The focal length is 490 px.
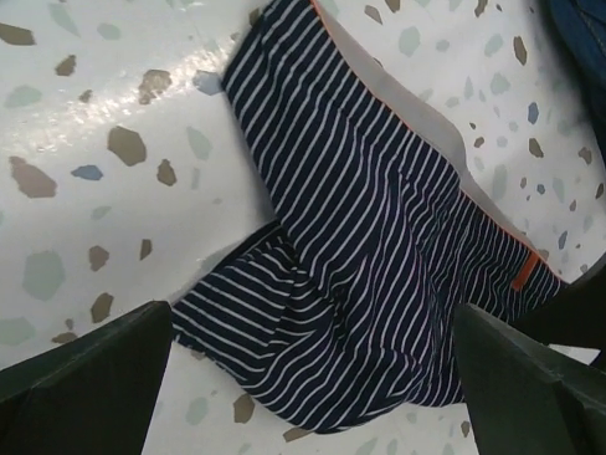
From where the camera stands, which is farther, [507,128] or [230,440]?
[507,128]

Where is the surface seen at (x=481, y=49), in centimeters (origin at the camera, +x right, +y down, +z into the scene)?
(12.0, -12.0, 31.9)

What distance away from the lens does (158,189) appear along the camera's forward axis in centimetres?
23.3

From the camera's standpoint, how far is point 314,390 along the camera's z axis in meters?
0.243

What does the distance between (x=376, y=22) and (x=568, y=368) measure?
24.2 centimetres

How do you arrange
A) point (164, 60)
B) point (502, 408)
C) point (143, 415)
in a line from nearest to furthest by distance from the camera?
1. point (502, 408)
2. point (143, 415)
3. point (164, 60)

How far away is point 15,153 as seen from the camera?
0.207 m

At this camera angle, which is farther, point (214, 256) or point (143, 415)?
point (214, 256)

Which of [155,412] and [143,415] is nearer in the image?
[143,415]

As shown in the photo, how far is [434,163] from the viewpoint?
0.268 meters

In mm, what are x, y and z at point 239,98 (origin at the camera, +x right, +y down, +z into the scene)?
(-31, -63, 240)

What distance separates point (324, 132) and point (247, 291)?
8.5cm

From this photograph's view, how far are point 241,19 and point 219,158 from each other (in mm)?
71

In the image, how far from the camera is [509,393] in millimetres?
99

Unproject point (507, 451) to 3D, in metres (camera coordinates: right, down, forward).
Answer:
(0.044, 0.048, 0.100)

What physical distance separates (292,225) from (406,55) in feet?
0.443

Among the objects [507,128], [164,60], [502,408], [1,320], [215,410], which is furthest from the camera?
[507,128]

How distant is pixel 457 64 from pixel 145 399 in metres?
0.276

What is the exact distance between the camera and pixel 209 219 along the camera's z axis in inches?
9.61

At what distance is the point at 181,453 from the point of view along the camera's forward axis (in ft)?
0.803

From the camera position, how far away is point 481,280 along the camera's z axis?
0.317 m

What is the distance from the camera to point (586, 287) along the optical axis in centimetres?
28.0

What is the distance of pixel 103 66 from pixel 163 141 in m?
0.040
